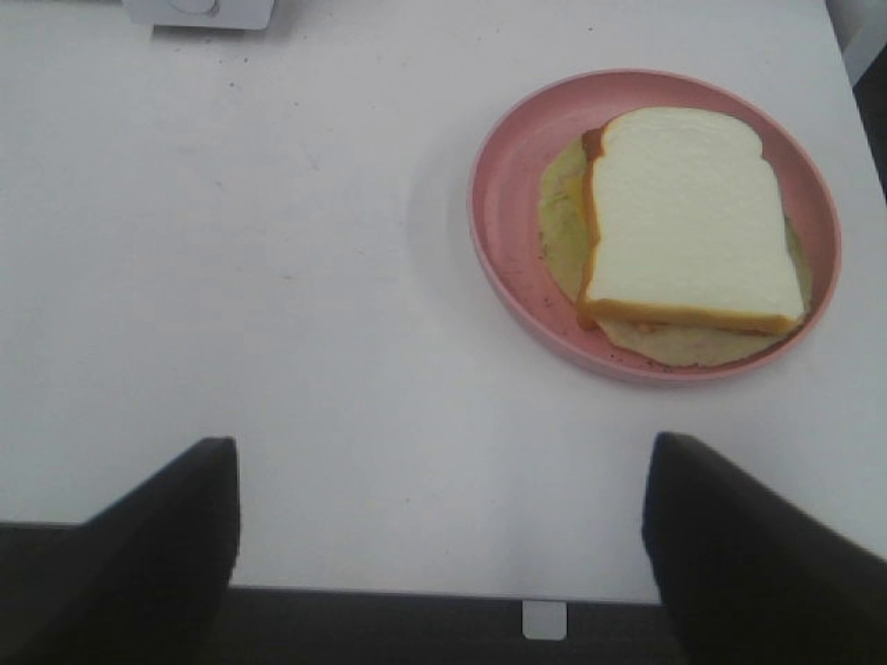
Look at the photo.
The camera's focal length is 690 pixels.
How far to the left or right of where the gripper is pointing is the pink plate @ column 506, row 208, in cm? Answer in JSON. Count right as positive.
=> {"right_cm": 4.4}
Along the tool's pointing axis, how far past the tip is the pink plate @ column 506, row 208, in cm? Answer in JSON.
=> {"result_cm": 30.3}
